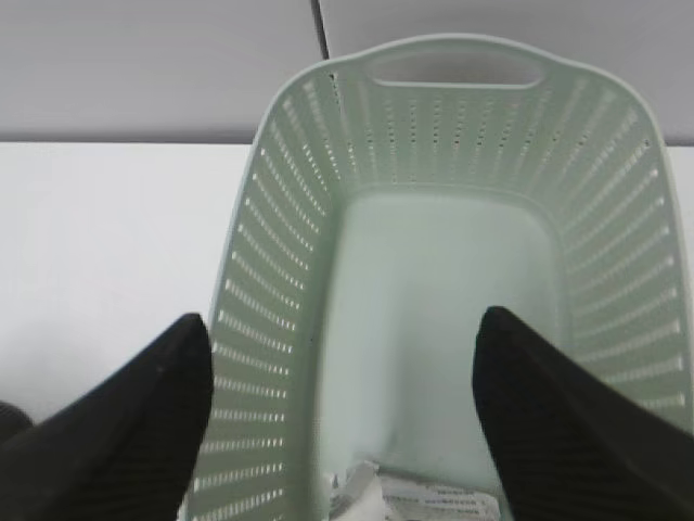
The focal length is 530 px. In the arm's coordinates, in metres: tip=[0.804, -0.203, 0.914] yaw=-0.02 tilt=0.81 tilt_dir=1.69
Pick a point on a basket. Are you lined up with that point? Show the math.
Basket: at (406, 205)
Where the gripper would land if lowered straight down: (381, 401)
Gap right in the picture ≈ 0.017 m
Gap up in the picture ≈ 0.096 m
Picture right, in the arm's axes = (cos(yaw), sin(yaw)) = (cos(-0.02), sin(-0.02)) = (1.000, -0.020)
Picture up, in the arm's axes = (-sin(yaw), cos(yaw)) = (0.020, 1.000)
Move = gap right × picture right + gap up × picture up = 0.017 × (1.000, -0.020) + 0.096 × (0.020, 1.000) = (0.019, 0.096) m
Goal = tip + move = (0.804, -0.203) + (0.019, 0.096) = (0.823, -0.107) m
Length of the move = √(0.019² + 0.096²) = 0.098 m
Lined up (within 0.02 m)? 0.098 ≥ 0.02, so no
